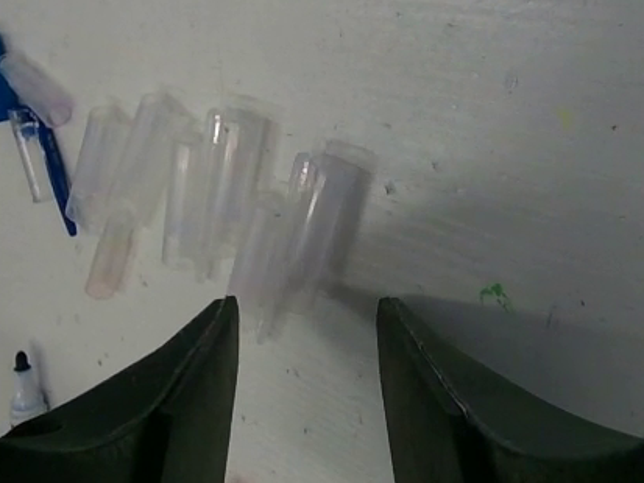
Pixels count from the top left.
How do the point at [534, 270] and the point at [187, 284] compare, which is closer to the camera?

the point at [534, 270]

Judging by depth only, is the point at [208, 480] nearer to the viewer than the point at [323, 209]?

yes

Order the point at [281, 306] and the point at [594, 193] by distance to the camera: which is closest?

the point at [594, 193]

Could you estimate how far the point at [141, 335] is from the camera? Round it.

21 cm

